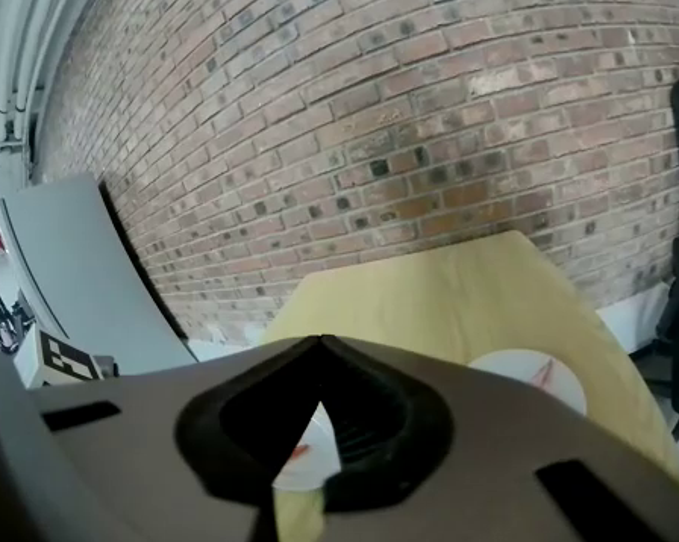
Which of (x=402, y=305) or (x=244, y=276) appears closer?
(x=402, y=305)

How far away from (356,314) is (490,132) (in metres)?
0.502

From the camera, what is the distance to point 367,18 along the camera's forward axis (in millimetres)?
318

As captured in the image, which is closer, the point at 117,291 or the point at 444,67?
the point at 444,67

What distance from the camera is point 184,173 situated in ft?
2.164

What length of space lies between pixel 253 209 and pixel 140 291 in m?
0.967

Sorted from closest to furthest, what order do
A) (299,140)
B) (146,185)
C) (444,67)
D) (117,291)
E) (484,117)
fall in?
(444,67), (484,117), (299,140), (146,185), (117,291)

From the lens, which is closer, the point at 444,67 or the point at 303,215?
the point at 444,67

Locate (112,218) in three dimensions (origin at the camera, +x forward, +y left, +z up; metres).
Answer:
(0.957, 1.340, 0.243)

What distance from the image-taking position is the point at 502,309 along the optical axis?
0.338 meters

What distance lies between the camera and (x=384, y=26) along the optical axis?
32.3 centimetres

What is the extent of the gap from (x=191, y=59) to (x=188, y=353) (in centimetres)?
154.8

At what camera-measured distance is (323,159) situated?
53.4 centimetres

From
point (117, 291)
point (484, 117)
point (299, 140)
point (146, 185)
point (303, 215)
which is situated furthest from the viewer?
point (117, 291)

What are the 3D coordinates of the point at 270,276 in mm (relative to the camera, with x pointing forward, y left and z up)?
(797, 245, -23)

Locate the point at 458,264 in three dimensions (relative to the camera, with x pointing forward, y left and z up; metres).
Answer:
(0.490, -0.266, 0.008)

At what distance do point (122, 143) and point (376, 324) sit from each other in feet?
4.146

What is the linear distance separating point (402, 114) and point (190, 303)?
1255 millimetres

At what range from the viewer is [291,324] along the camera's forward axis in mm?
518

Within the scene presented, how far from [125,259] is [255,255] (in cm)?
88.1

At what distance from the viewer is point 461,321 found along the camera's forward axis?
0.357 meters

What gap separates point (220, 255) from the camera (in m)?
0.815

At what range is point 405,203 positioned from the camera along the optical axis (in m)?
0.549
